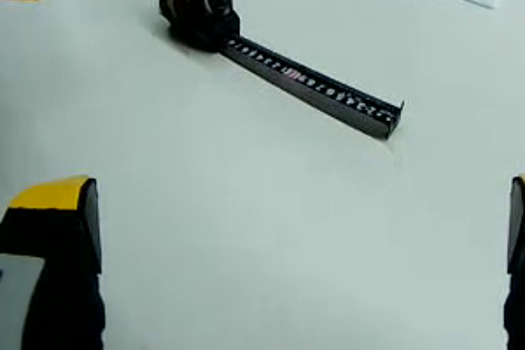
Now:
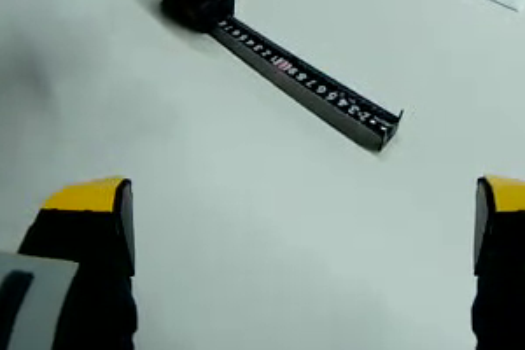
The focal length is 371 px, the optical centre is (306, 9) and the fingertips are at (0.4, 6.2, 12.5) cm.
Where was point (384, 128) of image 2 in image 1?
[389, 119]
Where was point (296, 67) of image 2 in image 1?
[305, 74]
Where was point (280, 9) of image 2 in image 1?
[276, 23]
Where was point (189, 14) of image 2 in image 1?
[200, 36]
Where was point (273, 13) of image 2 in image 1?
[269, 27]
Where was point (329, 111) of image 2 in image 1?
[339, 109]
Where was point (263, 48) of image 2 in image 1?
[272, 61]
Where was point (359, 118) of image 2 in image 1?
[367, 112]
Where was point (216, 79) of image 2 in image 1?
[226, 91]
